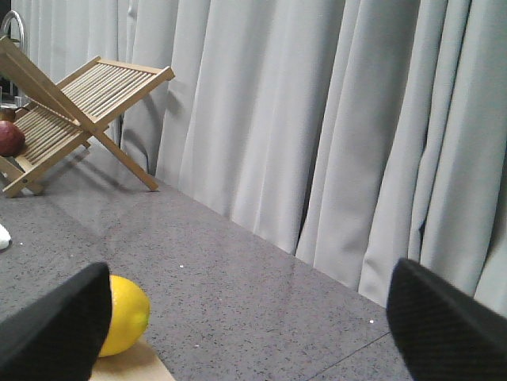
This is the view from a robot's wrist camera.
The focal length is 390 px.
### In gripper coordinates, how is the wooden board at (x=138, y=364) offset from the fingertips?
9.8 centimetres to the left; 19.0 centimetres down; 15.9 centimetres forward.

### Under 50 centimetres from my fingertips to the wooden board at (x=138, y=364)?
Yes.

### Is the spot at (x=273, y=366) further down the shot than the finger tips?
Yes.

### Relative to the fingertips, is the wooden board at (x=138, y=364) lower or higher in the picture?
Lower.

